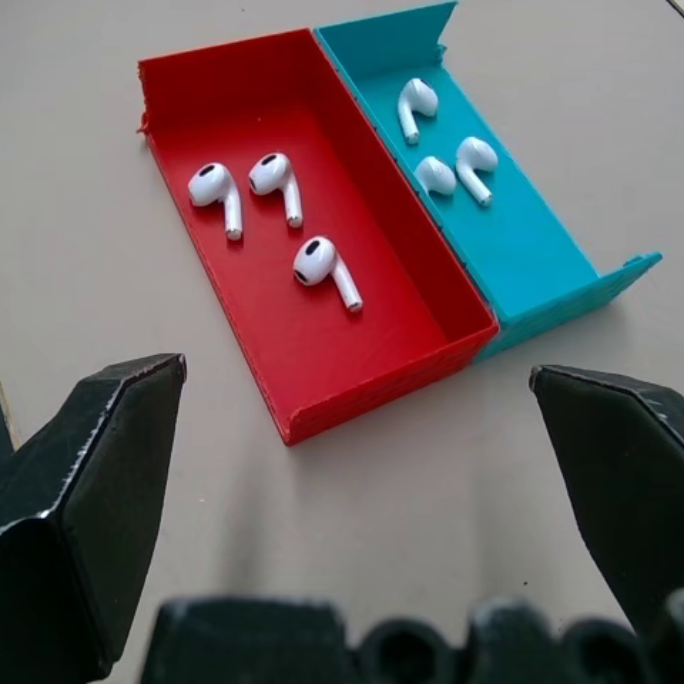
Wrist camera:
* **less depth (the earbud located at (318, 260) vs the red tray located at (232, 103)):** earbud
* **width of the red tray located at (232, 103) in scene (cm):** 7.9
* **the red tray located at (232, 103) distance from the earbud located at (318, 260) (cm):** 8.7
